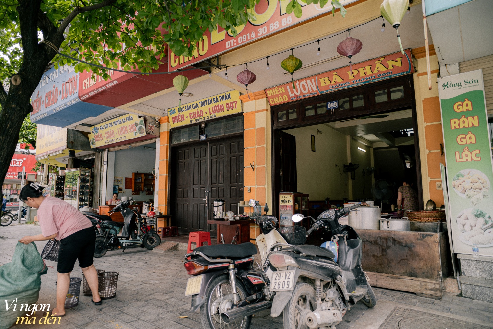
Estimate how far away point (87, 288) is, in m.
3.86
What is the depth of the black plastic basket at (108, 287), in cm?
371.5
